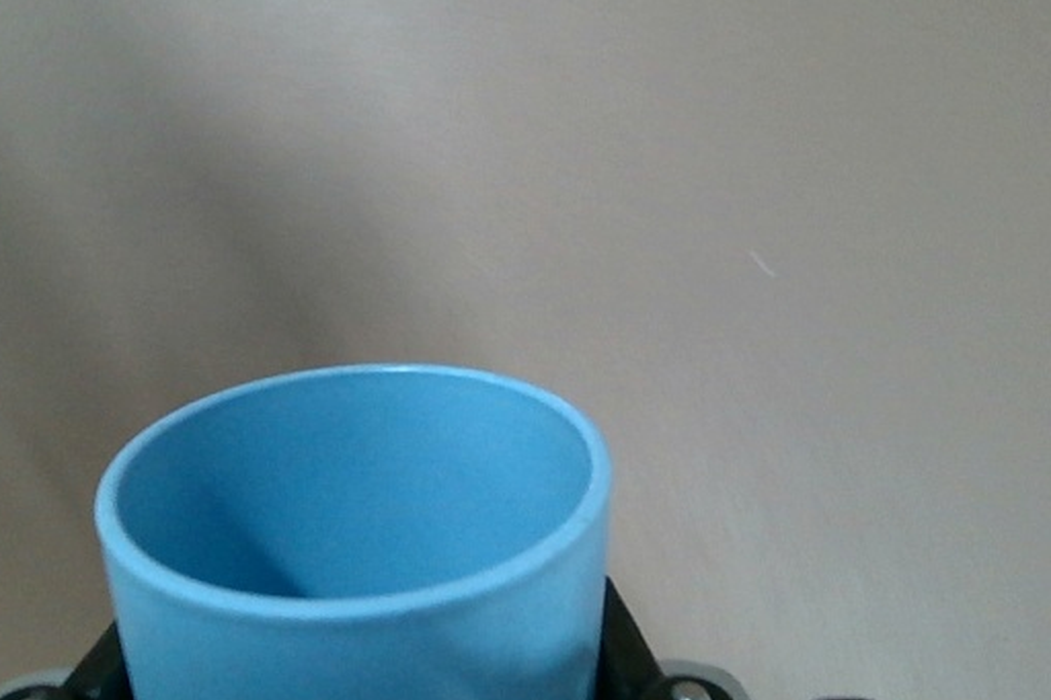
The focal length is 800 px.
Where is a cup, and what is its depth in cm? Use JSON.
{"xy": [358, 553], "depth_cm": 16.5}
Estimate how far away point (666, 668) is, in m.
0.121
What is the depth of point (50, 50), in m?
0.331
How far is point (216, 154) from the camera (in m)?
0.318
